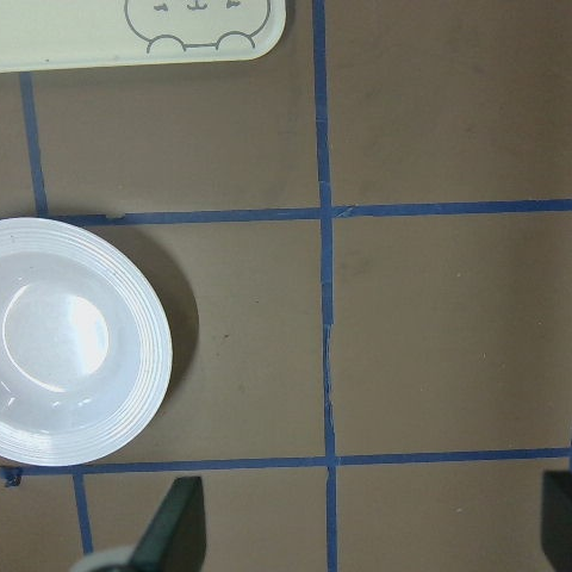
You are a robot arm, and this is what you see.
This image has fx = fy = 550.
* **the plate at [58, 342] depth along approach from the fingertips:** 13.2 in
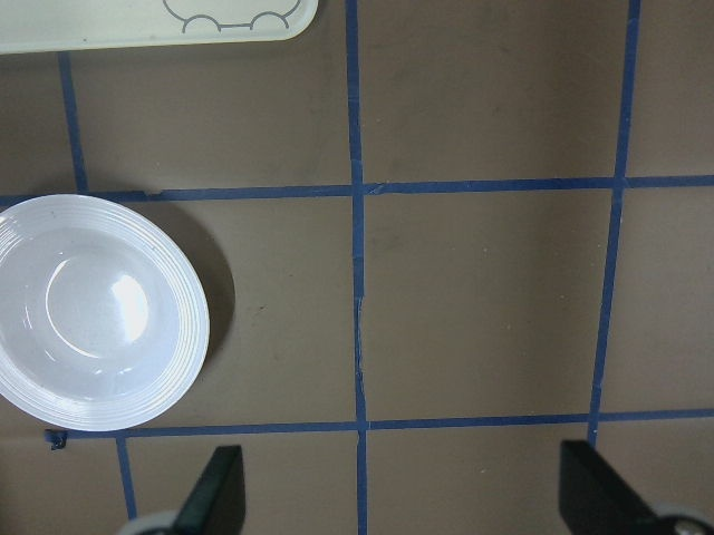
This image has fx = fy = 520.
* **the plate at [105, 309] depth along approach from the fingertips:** 12.7 in
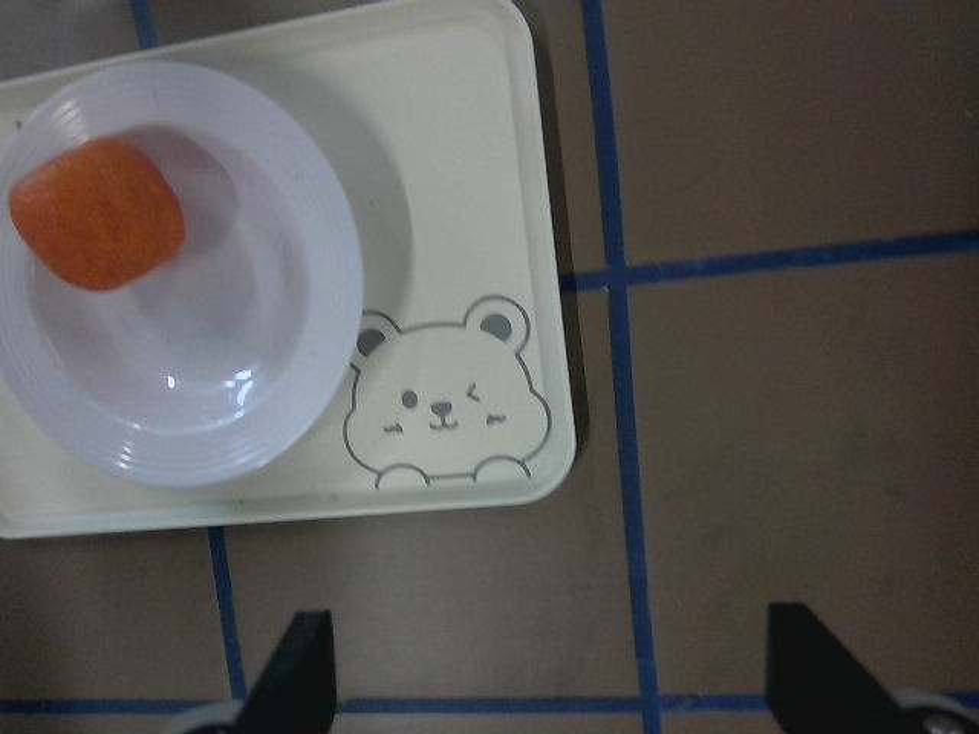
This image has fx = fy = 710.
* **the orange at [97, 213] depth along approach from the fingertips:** 7.3 in
